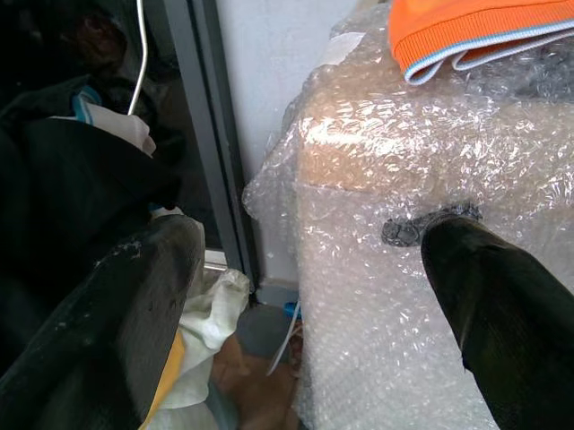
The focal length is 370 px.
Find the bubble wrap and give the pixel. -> x=386, y=179
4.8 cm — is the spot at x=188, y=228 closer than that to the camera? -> no
